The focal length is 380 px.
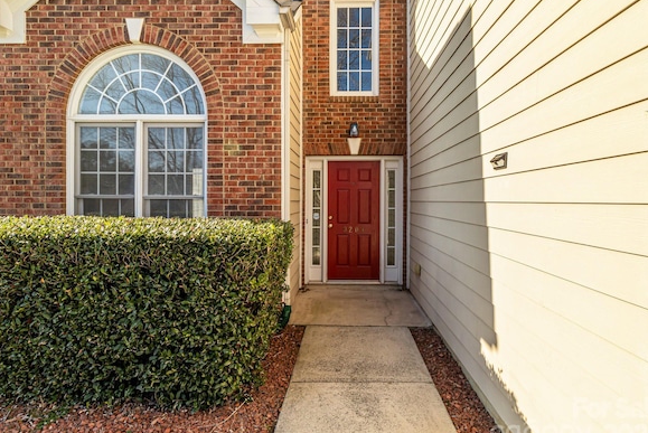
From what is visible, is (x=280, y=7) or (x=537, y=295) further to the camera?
(x=280, y=7)

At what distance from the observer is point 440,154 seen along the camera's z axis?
418 cm

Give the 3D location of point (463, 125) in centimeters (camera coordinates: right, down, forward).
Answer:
(123, -79, 337)

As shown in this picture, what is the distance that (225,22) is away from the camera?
4.33 m

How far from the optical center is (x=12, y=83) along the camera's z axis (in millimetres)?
4402

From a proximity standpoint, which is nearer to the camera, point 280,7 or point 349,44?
point 280,7

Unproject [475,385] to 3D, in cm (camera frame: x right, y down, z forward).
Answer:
(121, 135, 303)

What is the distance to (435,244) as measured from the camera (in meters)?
4.40

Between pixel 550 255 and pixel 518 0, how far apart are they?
5.09 ft

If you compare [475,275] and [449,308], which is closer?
[475,275]

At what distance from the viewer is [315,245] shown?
21.4 ft

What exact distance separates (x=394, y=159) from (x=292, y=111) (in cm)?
205

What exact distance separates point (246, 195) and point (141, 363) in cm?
214

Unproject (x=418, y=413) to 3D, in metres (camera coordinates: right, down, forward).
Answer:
(0.67, 1.40, 2.69)

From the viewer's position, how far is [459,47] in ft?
11.4

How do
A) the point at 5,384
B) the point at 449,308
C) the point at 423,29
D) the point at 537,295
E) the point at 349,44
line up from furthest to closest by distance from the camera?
1. the point at 349,44
2. the point at 423,29
3. the point at 449,308
4. the point at 5,384
5. the point at 537,295

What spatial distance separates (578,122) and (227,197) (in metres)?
3.45

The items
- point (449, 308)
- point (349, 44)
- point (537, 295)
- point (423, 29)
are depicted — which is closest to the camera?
point (537, 295)

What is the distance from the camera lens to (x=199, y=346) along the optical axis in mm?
2635

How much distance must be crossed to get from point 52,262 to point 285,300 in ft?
8.53

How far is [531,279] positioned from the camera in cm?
221

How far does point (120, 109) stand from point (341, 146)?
319 centimetres

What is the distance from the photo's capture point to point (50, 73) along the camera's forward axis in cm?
439
